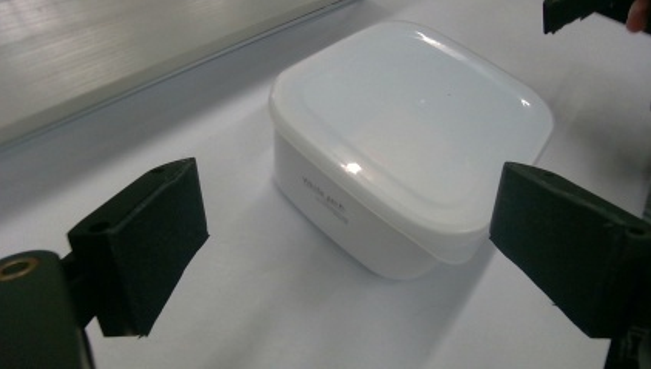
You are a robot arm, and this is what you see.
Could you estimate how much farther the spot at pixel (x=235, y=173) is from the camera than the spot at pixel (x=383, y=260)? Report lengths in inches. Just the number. 1.3
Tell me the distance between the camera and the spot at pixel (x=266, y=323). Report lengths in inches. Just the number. 6.0
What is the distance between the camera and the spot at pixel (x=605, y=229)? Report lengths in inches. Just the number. 2.4
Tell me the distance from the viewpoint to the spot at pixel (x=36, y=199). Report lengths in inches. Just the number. 6.6
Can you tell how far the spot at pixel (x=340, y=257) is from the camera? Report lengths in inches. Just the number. 6.9
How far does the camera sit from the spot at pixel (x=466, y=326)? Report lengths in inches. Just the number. 6.5
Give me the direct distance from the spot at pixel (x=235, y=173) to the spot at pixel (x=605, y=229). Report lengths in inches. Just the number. 6.7
